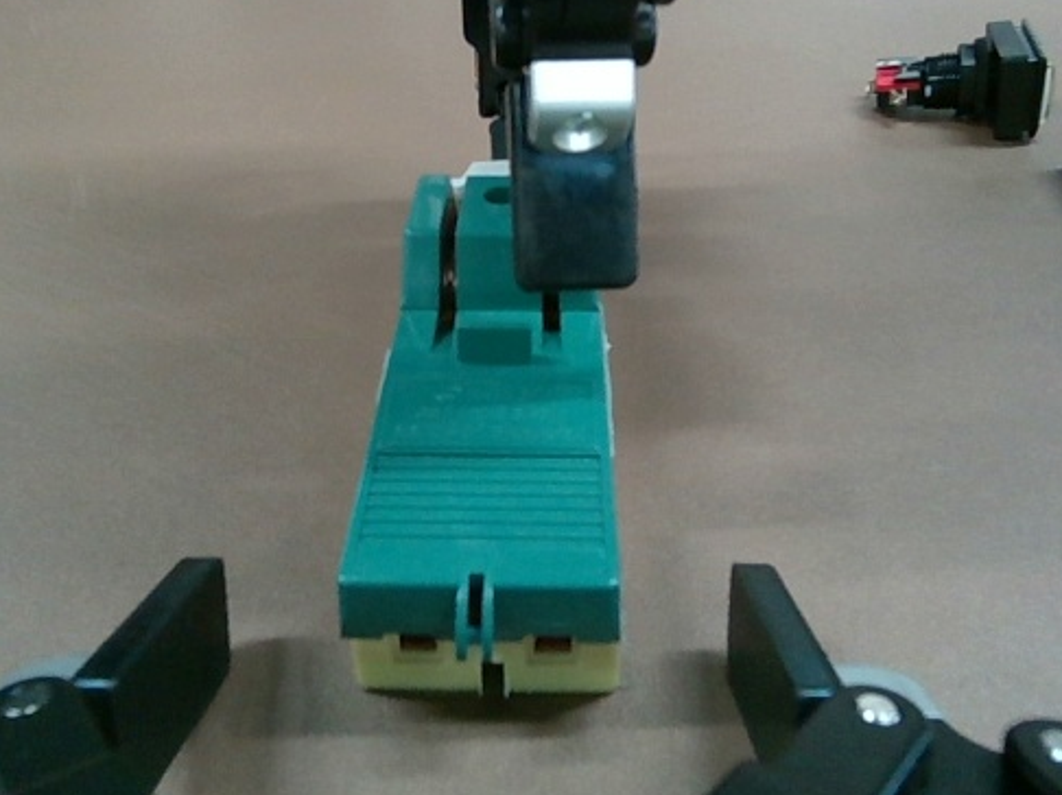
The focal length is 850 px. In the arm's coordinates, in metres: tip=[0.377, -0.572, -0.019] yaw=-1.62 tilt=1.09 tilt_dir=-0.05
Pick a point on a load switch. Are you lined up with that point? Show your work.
Load switch: pixel (484, 492)
Going straight down, the gripper lands at: (475, 613)
Error right in the picture ≈ 0.004 m
Error up in the picture ≈ -0.005 m, ignoring height (the point only appears above the landing spot because of the viewpoint)
Picture right, in the arm's axes = (cos(yaw), sin(yaw)) = (cos(-1.62), sin(-1.62)) = (-0.049, -0.999)
Picture up, in the arm's axes = (-sin(yaw), cos(yaw)) = (0.999, -0.049)
Move = error right × picture right + error up × picture up = 0.004 × (-0.049, -0.999) + (-0.005) × (0.999, -0.049) = (-0.005, -0.004) m
Target = tip + move = (0.377, -0.572) + (-0.005, -0.004) = (0.372, -0.576) m
Length of the move = √((-0.005)² + (-0.004)²) = 0.006 m
Lined up (within 0.02 m)? 0.006 < 0.02, so yes
